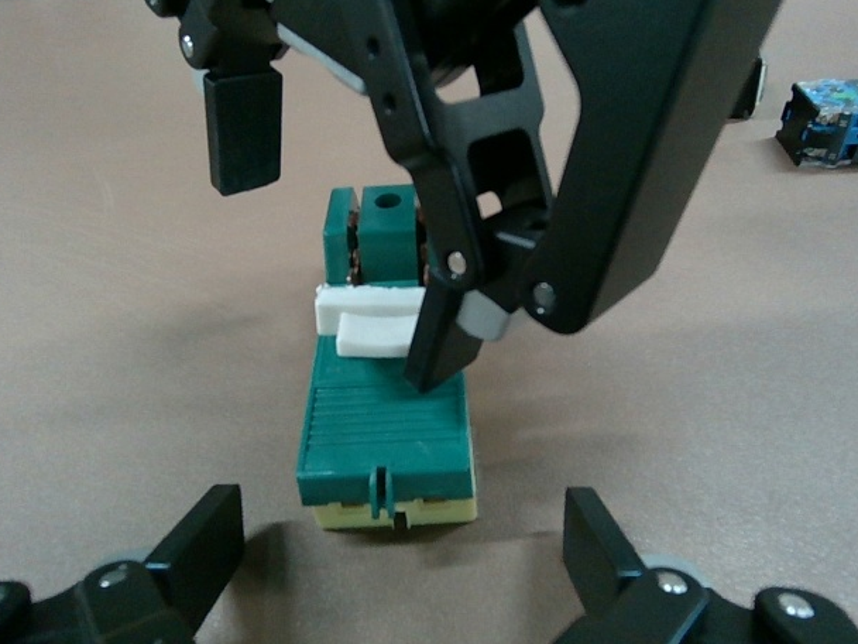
Required end-effector translation to the white handle @ (366, 321)? A rough figure will do. Answer: 0.01 m left, 0.06 m up and 0.01 m back
